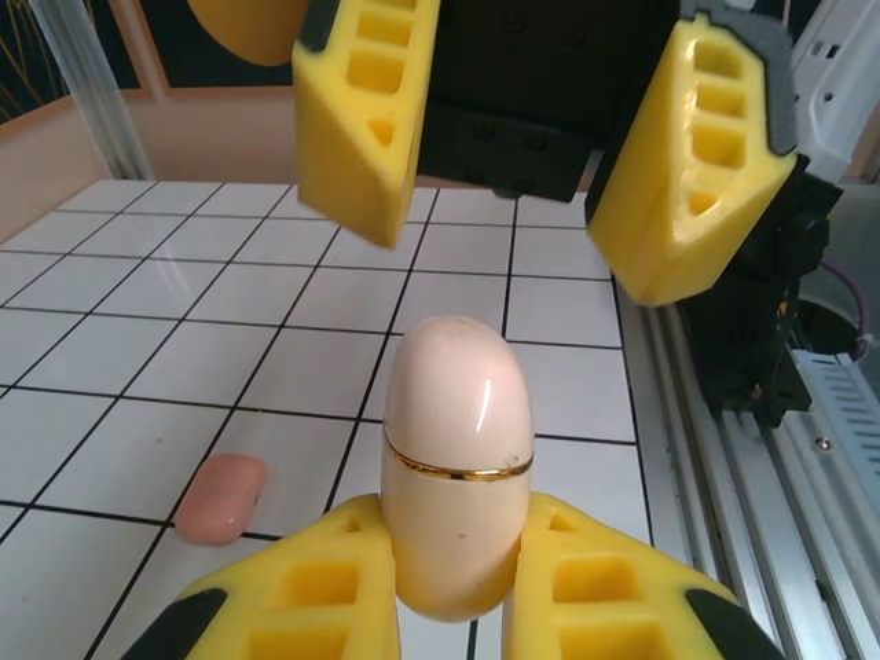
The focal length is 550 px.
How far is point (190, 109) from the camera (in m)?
0.754
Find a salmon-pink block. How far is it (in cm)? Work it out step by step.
Location: (217, 502)
Edge pixels: (201, 543), (240, 456)
Size in pixels = √((240 - 201)² + (543 - 456)²) = 95 px
Real size ≈ 5.7 cm
Distance from the camera = focal length × real size / size in pixels = 550 × 5.7 / 95 = 33.0 cm
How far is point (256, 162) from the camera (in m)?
0.785
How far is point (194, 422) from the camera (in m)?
0.409
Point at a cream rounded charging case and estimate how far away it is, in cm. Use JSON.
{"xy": [459, 439], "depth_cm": 7.2}
